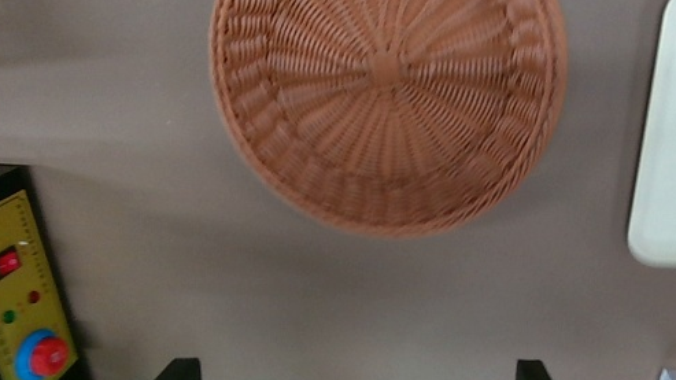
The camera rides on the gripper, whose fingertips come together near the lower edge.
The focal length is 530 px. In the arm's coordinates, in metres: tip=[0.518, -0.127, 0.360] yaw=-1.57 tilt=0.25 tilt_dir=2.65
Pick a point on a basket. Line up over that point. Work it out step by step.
Basket: at (388, 44)
Where the gripper would land: (433, 109)
Gap right in the picture ≈ -0.040 m
Gap up in the picture ≈ 0.057 m
Picture right, in the arm's axes = (cos(yaw), sin(yaw)) = (cos(-1.57), sin(-1.57)) = (0.001, -1.000)
Picture up, in the arm's axes = (-sin(yaw), cos(yaw)) = (1.000, 0.001)
Move = gap right × picture right + gap up × picture up = -0.040 × (0.001, -1.000) + 0.057 × (1.000, 0.001) = (0.057, 0.040) m
Goal = tip + move = (0.518, -0.127) + (0.057, 0.040) = (0.575, -0.087) m
Distance to move = √(0.057² + 0.040²) = 0.070 m
Lined up to begin with (within 0.02 m)? 0.070 ≥ 0.02, so no
